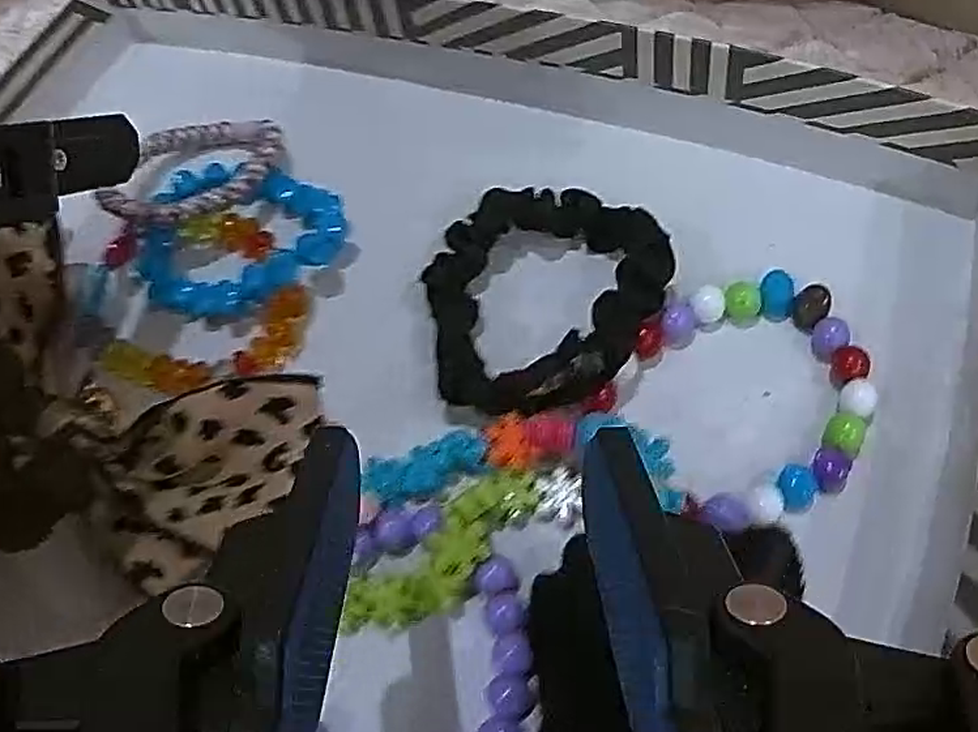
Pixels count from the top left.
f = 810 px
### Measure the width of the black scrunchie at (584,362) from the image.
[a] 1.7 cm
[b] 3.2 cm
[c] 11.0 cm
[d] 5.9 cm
[d]

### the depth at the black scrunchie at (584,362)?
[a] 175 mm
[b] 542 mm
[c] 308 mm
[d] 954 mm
[a]

